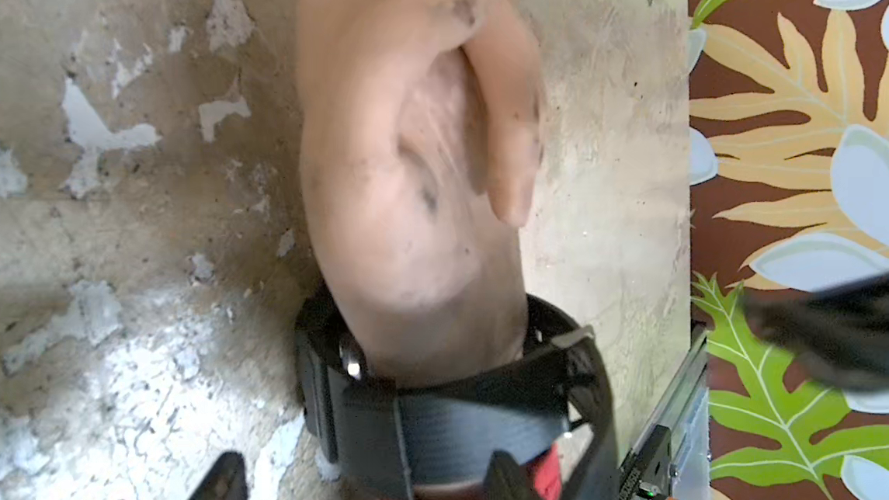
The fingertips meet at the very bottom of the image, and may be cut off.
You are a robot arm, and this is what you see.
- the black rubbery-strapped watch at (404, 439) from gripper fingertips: 2.2 centimetres.
